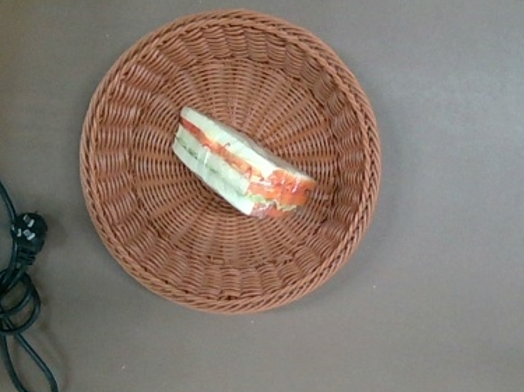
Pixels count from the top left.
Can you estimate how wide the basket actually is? 29.2 cm
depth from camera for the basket 58.4 cm
